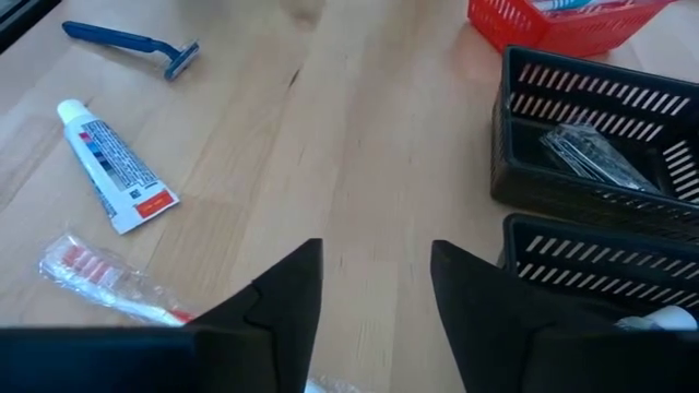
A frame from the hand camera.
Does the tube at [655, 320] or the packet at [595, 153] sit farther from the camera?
the packet
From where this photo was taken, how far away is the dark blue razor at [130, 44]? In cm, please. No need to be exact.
28 centimetres
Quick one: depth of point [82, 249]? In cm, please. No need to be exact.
18 centimetres
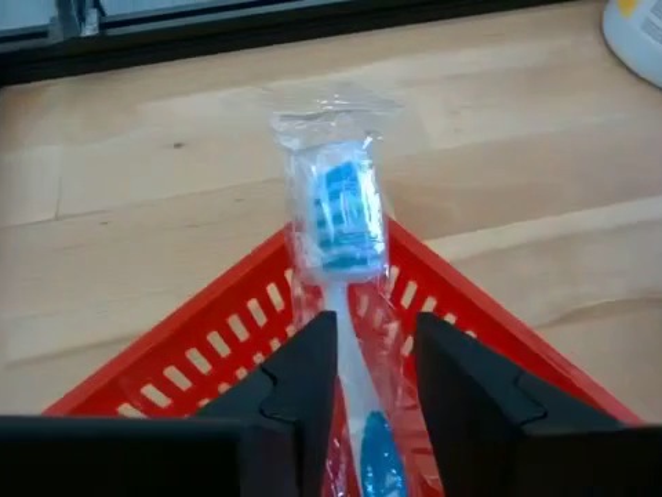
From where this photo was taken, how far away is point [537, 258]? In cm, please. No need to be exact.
18 centimetres
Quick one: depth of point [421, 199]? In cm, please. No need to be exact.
20 centimetres
